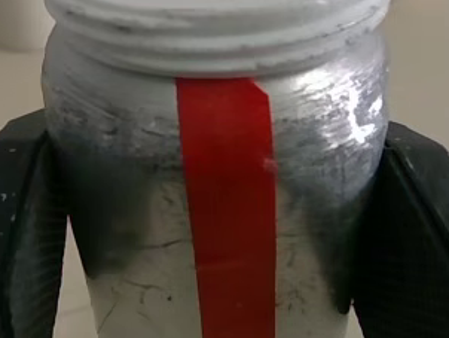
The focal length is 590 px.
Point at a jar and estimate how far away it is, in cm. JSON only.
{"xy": [213, 82], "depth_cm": 6.2}
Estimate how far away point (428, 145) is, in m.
0.076
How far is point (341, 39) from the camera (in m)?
0.063
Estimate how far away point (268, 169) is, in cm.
6.3
